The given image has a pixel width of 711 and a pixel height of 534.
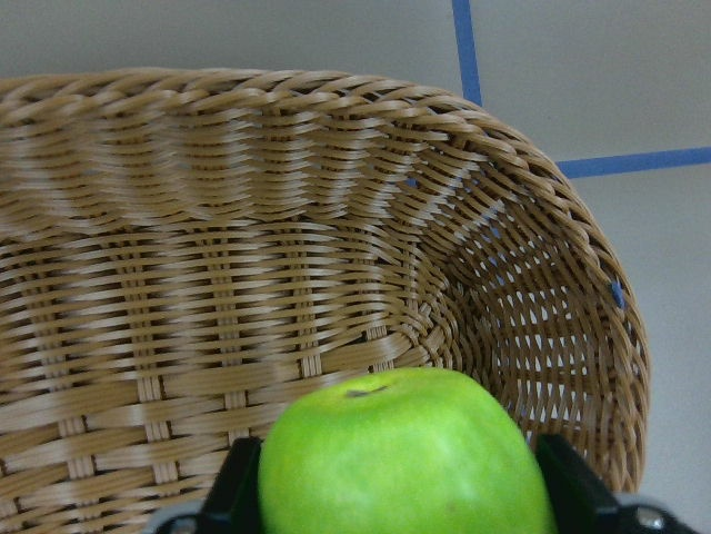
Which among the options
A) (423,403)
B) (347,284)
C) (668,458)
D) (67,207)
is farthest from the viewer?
(668,458)

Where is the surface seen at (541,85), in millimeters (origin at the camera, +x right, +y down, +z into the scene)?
(99, -98, 279)

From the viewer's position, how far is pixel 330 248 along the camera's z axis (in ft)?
0.765

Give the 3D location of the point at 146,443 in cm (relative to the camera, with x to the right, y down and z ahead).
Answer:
(-8.5, 7.1, 20.8)

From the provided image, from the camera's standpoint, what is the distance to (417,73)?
10.16 inches

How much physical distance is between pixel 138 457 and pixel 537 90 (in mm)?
261

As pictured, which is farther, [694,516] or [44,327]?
[694,516]

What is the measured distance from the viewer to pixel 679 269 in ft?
1.012

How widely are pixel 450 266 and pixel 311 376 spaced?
0.280 feet

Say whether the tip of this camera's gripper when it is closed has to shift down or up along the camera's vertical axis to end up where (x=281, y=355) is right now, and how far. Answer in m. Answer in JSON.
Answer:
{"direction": "up", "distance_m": 0.019}

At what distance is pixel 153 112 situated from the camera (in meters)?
0.166

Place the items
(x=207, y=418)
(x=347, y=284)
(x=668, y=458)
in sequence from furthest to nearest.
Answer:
1. (x=668, y=458)
2. (x=347, y=284)
3. (x=207, y=418)

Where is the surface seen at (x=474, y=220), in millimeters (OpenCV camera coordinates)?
(52, -20, 228)

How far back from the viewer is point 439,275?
252mm

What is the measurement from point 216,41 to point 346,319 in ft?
0.448

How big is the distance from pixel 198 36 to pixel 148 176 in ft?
0.256

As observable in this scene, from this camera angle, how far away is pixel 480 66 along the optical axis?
10.56 inches

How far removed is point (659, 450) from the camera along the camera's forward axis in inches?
12.03

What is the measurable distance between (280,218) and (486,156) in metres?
0.090

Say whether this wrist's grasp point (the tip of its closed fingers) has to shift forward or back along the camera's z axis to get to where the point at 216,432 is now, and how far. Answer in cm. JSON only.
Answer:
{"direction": "forward", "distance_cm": 5.4}

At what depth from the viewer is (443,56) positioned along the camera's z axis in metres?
0.262

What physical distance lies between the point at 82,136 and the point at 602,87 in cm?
26.5

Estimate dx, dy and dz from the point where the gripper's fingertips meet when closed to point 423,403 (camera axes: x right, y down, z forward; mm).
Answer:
(9, -15, 3)

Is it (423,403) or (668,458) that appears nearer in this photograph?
(423,403)

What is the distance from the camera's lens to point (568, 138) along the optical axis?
28.4 centimetres

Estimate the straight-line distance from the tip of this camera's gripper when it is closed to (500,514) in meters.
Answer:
0.035

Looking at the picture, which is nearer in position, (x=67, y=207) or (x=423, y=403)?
(x=423, y=403)
